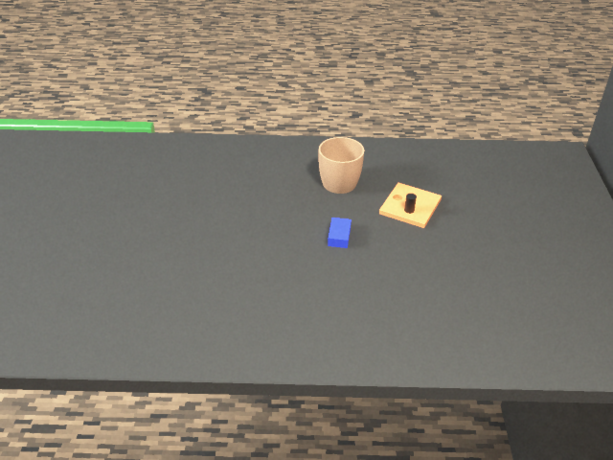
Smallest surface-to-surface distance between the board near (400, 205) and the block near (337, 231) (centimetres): 6
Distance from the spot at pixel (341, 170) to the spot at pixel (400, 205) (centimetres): 12
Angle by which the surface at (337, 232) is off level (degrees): 0
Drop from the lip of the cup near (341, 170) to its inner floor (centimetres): 7
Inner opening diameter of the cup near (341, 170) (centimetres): 8
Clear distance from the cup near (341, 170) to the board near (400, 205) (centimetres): 6
